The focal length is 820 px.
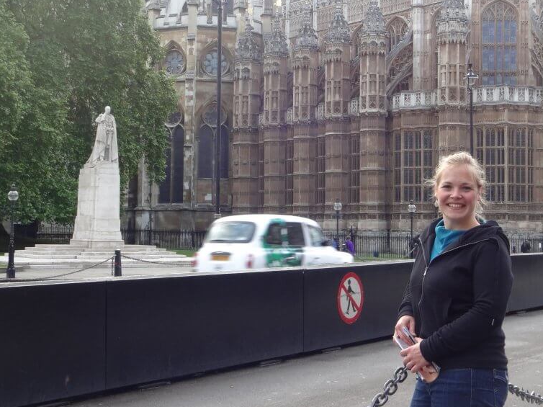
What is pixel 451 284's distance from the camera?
3.55 meters

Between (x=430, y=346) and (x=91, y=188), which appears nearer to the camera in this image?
(x=430, y=346)

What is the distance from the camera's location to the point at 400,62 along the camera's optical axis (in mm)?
46802

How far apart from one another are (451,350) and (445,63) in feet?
127

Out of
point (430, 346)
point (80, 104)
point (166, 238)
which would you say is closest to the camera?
point (430, 346)

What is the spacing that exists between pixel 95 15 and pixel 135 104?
4.73 m

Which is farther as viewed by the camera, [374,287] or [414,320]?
[374,287]

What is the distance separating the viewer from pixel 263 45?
53.9 metres

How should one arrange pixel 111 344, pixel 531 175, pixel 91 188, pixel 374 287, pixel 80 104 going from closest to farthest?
pixel 111 344 < pixel 374 287 < pixel 91 188 < pixel 80 104 < pixel 531 175

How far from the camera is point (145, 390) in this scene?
8.23 meters

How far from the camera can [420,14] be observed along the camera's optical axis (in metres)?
45.7

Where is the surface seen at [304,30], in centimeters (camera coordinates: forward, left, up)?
(4874, -195, 1027)

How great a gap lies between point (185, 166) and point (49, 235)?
12.1 m

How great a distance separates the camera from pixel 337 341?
429 inches

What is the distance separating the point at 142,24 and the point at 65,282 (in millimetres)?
26894

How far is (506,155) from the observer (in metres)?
40.4

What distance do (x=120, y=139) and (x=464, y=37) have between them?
1865 cm

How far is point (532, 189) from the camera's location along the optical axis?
4047cm

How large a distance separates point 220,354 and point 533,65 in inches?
1497

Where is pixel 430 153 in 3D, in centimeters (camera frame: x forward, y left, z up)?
(4250, -820, 261)

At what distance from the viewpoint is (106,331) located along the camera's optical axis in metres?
7.79

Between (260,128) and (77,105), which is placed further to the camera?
(260,128)

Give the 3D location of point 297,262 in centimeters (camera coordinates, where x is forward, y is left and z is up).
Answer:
(1685, -54, -120)
